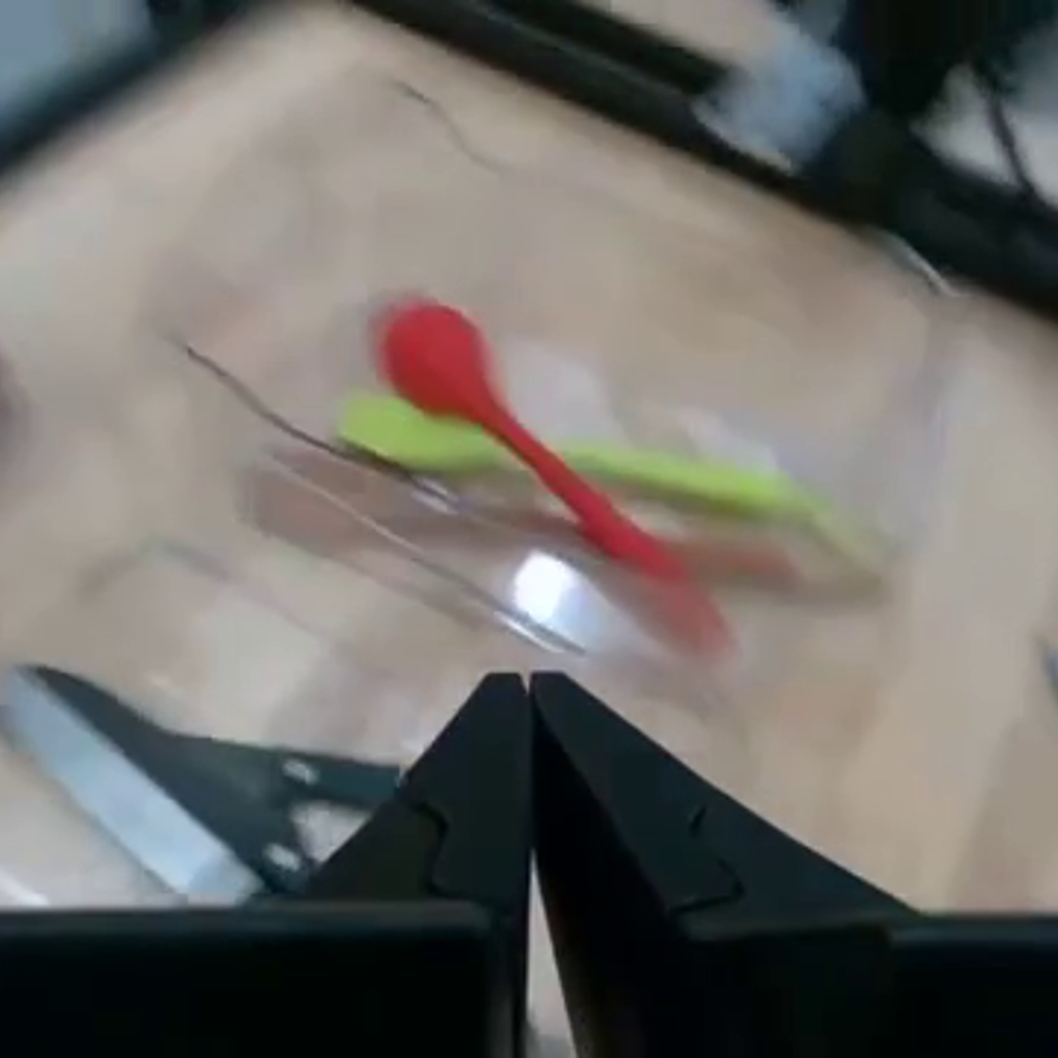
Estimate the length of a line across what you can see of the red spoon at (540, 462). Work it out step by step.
Real size ≈ 20.2 cm
Edges: (388, 310), (721, 643)
Apparent size = √((721 - 388)² + (643 - 310)²) = 471 px
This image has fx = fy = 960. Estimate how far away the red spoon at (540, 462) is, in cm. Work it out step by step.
Distance from the camera = focal length × real size / apparent size = 960 × 20.2 / 471 = 41.2 cm
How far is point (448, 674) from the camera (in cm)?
36.5
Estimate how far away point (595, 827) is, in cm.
7.6
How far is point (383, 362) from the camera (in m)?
0.428
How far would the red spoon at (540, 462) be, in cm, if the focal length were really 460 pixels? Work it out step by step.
Distance from the camera = focal length × real size / apparent size = 460 × 20.2 / 471 = 19.7 cm
